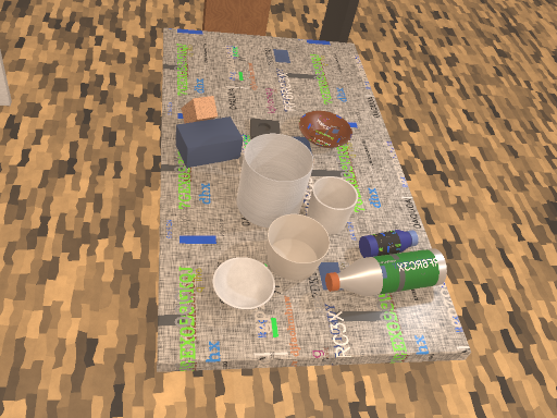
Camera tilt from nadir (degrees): 43 deg
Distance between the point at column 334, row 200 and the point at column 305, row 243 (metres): 0.116 m
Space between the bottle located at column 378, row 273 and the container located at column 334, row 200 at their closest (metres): 0.086 m
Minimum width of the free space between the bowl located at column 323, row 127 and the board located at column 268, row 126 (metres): 0.043 m
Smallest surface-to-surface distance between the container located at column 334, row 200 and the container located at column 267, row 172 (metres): 0.010 m
